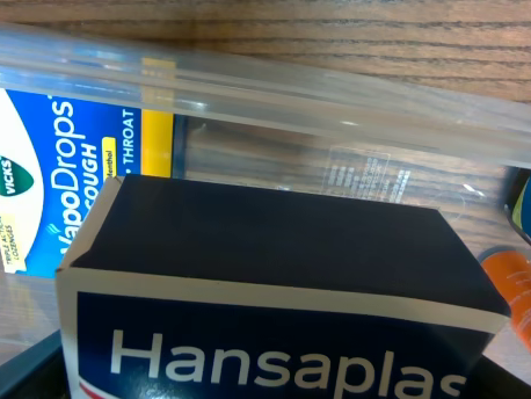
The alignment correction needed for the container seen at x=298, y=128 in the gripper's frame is 2.0 centimetres right and 2.0 centimetres up.
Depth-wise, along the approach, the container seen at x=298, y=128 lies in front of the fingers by 10.3 centimetres.
